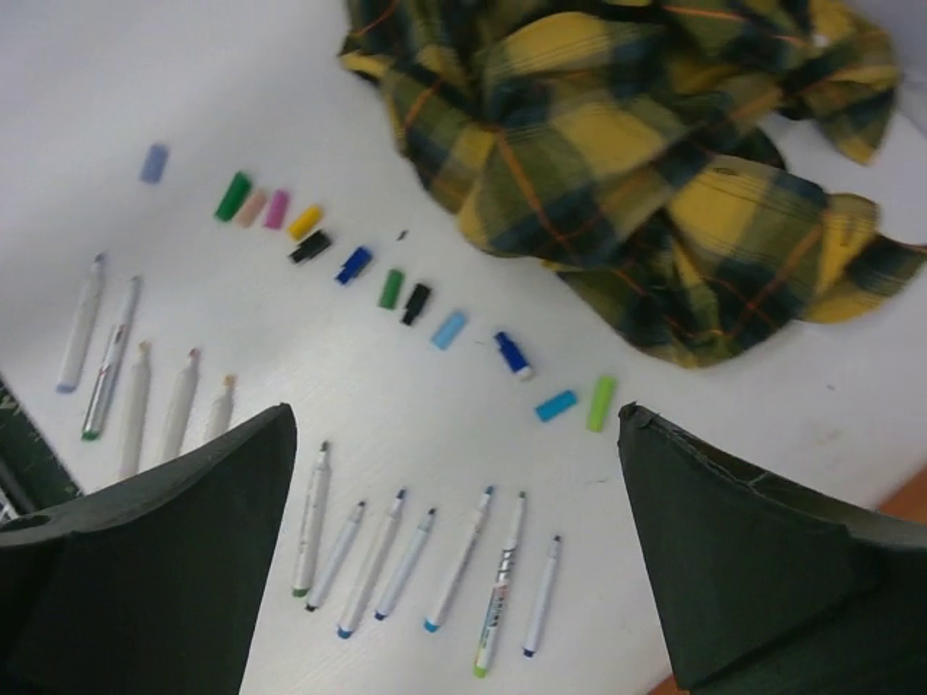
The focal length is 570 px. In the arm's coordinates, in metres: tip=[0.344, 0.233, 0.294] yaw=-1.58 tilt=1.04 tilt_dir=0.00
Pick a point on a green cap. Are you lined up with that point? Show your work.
Green cap: pixel (606, 384)
Going straight down, the gripper lands at: (460, 429)
Gap right in the image ≈ 0.110 m
Gap up in the image ≈ 0.033 m
Image right, in the arm's axes = (cos(yaw), sin(yaw)) = (cos(-1.58), sin(-1.58)) = (-0.009, -1.000)
Image up, in the arm's axes = (-sin(yaw), cos(yaw)) = (1.000, -0.009)
Move = gap right × image right + gap up × image up = 0.110 × (-0.009, -1.000) + 0.033 × (1.000, -0.009) = (0.032, -0.110) m
New position = tip + move = (0.344, 0.233) + (0.032, -0.110) = (0.376, 0.123) m
Length of the move = √(0.032² + (-0.110)²) = 0.115 m
Lined up (within 0.02 m)? 0.115 ≥ 0.02, so no
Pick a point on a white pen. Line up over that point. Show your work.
White pen: pixel (436, 618)
Going straight down, the gripper lands at: (460, 429)
Gap right in the image ≈ -0.017 m
Gap up in the image ≈ -0.136 m
Image right, in the arm's axes = (cos(yaw), sin(yaw)) = (cos(-1.58), sin(-1.58)) = (-0.009, -1.000)
Image up, in the arm's axes = (-sin(yaw), cos(yaw)) = (1.000, -0.009)
Move = gap right × image right + gap up × image up = -0.017 × (-0.009, -1.000) + (-0.136) × (1.000, -0.009) = (-0.136, 0.018) m
New position = tip + move = (0.344, 0.233) + (-0.136, 0.018) = (0.208, 0.251) m
Length of the move = √((-0.136)² + 0.018²) = 0.137 m
Lined up already (within 0.02 m)? 0.137 ≥ 0.02, so no
